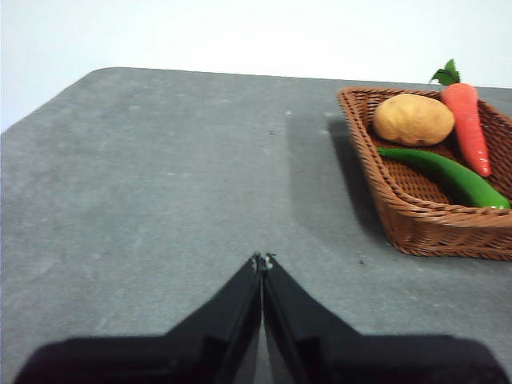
(1) how far ahead along the gripper direction is the pepper
A) 7.1 cm
B) 12.7 cm
C) 22.7 cm
D) 3.9 cm
Solution: C) 22.7 cm
(2) how far ahead along the gripper direction is the basket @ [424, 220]
A) 19.8 cm
B) 11.7 cm
Solution: B) 11.7 cm
(3) how far ahead along the gripper direction is the yellow-brown potato
A) 31.8 cm
B) 20.0 cm
C) 50.7 cm
Solution: A) 31.8 cm
(4) how far ahead along the gripper direction is the carrot
A) 31.1 cm
B) 68.2 cm
Solution: A) 31.1 cm
(5) Tell me the horizontal and vertical moves to align the end effector with the yellow-brown potato.
A) 17.9 cm to the right / 0.2 cm up
B) 17.9 cm to the left / 0.2 cm up
Solution: A) 17.9 cm to the right / 0.2 cm up
(6) So if I just push forward from here, do I pass within 5 cm of the basket?
A) Yes
B) No
Solution: B) No
(7) Before grasping the pepper, should you move the gripper right?
A) No
B) Yes
Solution: B) Yes
